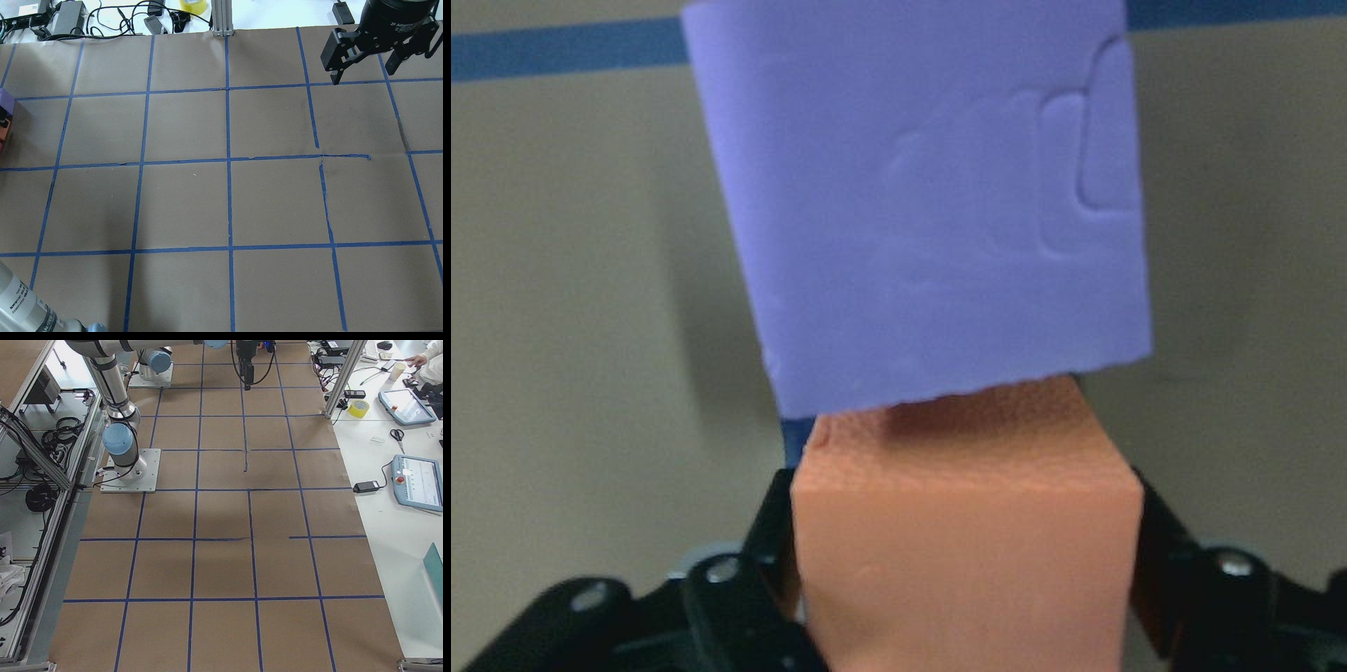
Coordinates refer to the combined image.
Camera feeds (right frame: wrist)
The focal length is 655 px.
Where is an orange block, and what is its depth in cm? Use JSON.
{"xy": [962, 562], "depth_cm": 10.9}
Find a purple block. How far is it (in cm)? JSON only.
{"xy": [921, 211], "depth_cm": 9.2}
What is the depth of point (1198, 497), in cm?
16.9
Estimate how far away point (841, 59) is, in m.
0.088
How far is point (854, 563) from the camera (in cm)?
11.0
